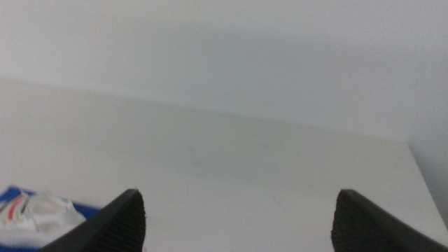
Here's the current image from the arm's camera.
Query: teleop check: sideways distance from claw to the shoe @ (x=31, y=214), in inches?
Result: That's 9.1 in to the left.
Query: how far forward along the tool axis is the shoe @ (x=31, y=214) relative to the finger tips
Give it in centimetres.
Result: 21.2 cm.
